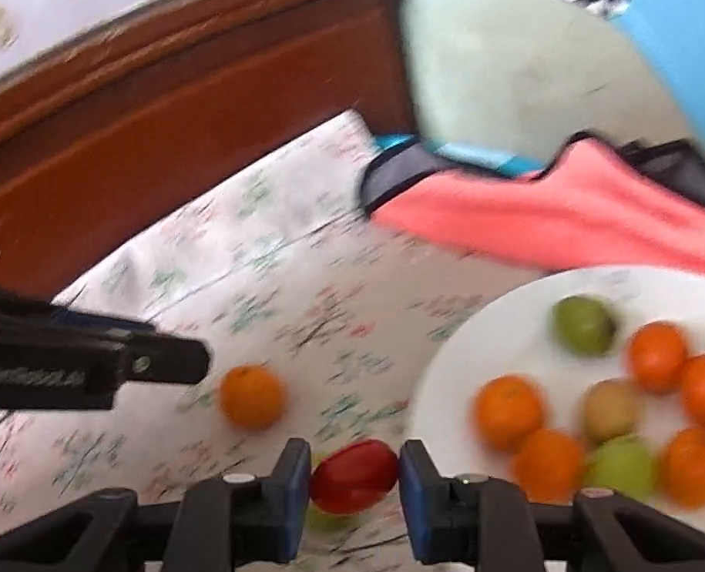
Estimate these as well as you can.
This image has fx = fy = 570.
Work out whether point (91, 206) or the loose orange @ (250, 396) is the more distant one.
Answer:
point (91, 206)
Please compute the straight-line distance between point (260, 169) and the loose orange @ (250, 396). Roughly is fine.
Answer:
approximately 0.21 m
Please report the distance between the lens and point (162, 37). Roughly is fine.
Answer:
approximately 0.34 m
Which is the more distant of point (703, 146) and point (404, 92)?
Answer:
point (404, 92)
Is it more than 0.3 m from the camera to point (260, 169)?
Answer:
yep
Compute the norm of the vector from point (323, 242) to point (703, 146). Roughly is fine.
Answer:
approximately 0.27 m
